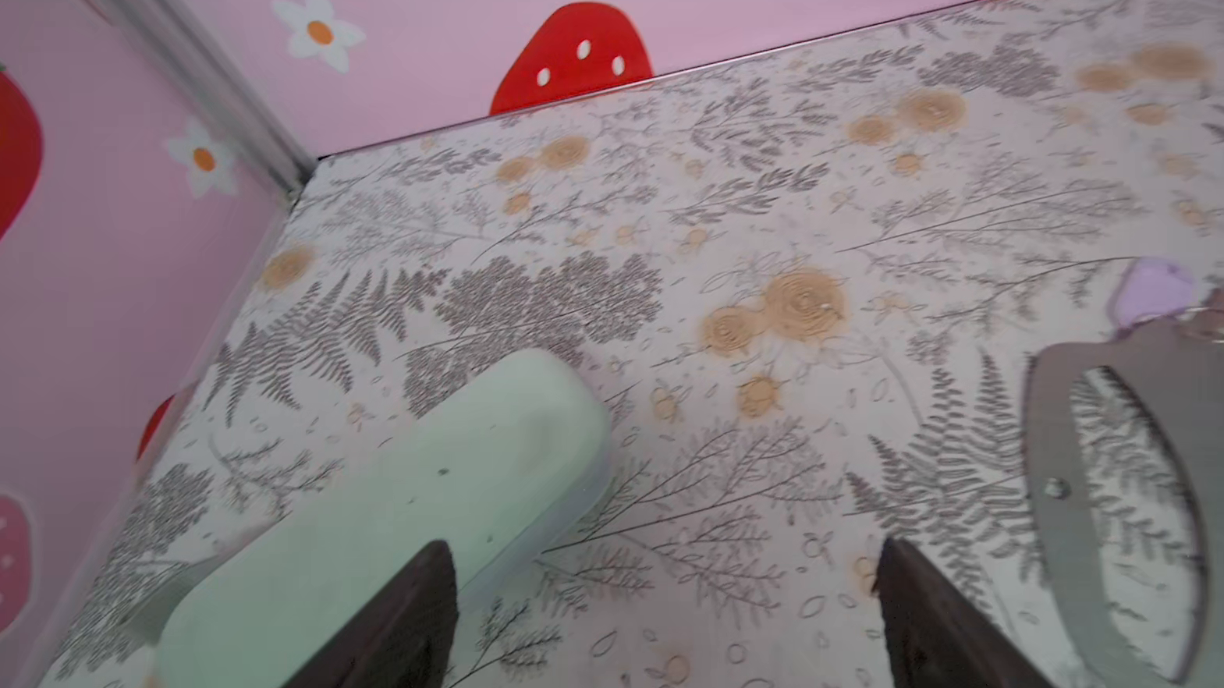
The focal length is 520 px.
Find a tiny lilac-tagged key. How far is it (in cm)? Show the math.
Position in the image: (1158, 289)
Endpoints: (1112, 300), (1191, 274)
Apparent size = √((1191 − 1112)² + (300 − 274)²) = 83 px
Actual size ≈ 3.8 cm
Depth = focal length × actual size ÷ apparent size = 520 × 3.8 ÷ 83 = 23.8 cm
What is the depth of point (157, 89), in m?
0.394
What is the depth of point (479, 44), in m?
0.447
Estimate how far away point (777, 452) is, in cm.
23.2
